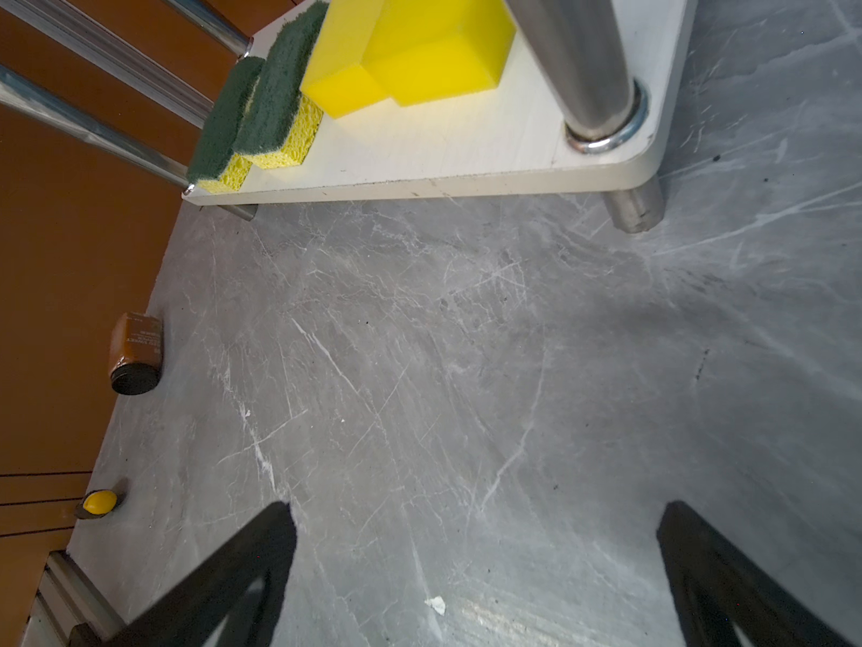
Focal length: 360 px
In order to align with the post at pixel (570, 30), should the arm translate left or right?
Right!
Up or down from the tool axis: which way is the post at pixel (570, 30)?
The gripper should go up.
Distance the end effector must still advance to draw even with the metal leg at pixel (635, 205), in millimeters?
104 millimeters ahead.
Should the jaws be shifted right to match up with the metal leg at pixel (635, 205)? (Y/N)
Y
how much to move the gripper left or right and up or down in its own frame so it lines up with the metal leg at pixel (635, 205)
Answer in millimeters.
Shift 71 millimeters right and 55 millimeters up.
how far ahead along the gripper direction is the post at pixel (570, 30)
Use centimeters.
Close to 5.8 centimeters.
